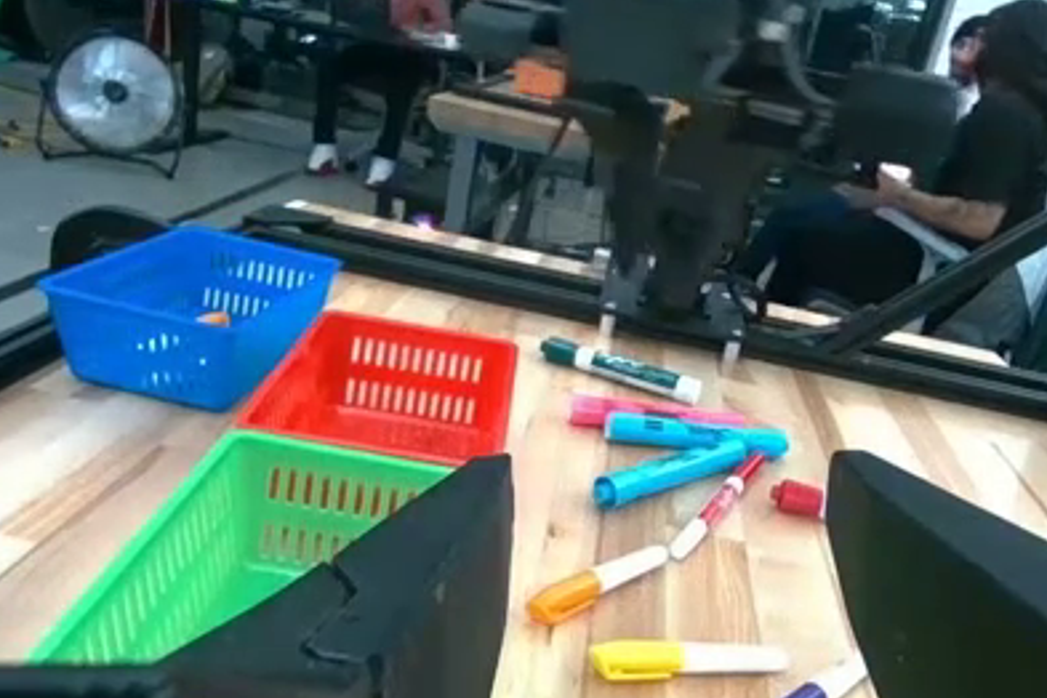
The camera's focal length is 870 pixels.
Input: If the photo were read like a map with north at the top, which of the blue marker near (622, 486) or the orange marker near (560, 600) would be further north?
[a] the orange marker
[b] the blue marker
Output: b
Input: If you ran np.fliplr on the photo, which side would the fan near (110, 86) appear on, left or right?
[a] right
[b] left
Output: a
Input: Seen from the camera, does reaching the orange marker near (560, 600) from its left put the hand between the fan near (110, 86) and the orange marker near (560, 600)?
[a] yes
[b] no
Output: a
